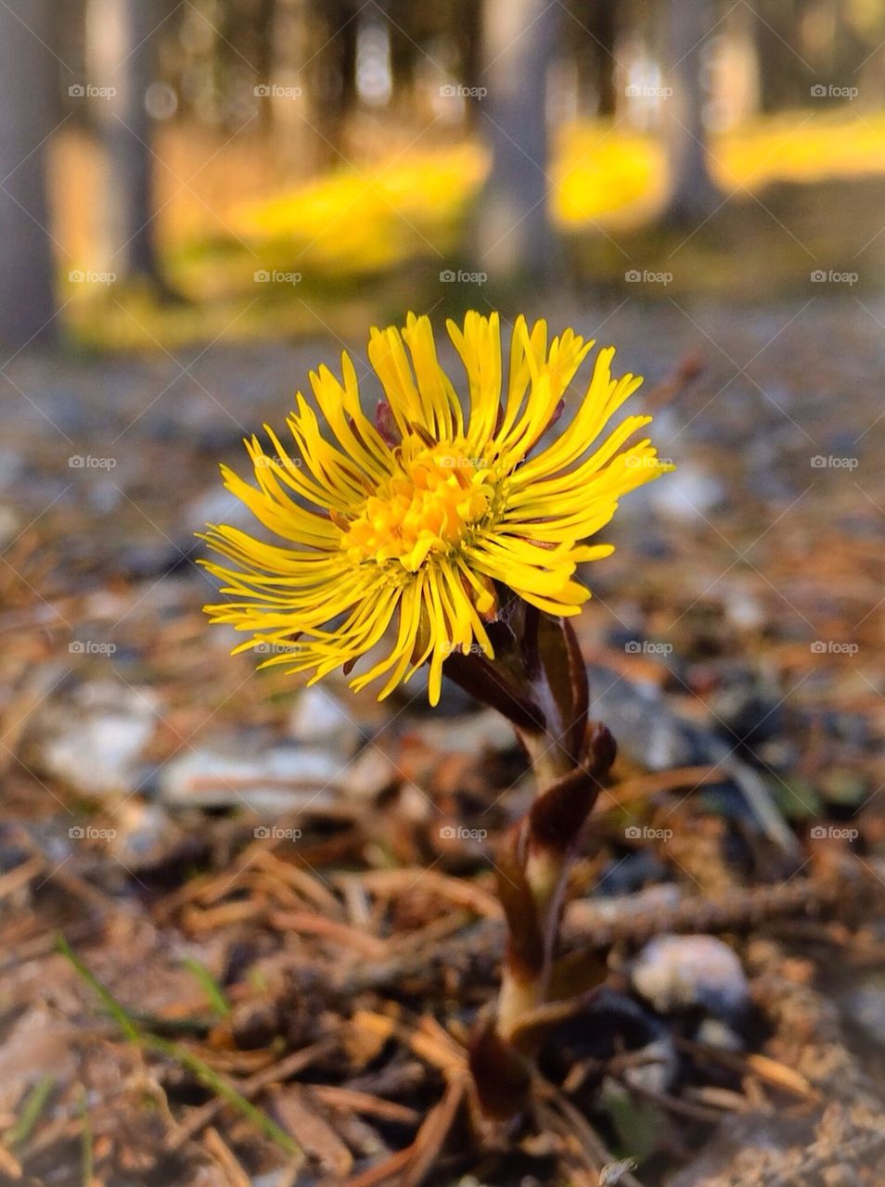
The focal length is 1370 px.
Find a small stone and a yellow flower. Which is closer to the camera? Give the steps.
Small stone: at (253, 779), depth ≈ 11.2 cm
Yellow flower: at (429, 501), depth ≈ 7.7 cm
Depths: 7.7 < 11.2
Answer: yellow flower
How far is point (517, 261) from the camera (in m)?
0.130
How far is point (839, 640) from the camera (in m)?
0.123
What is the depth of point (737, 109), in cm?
12.9
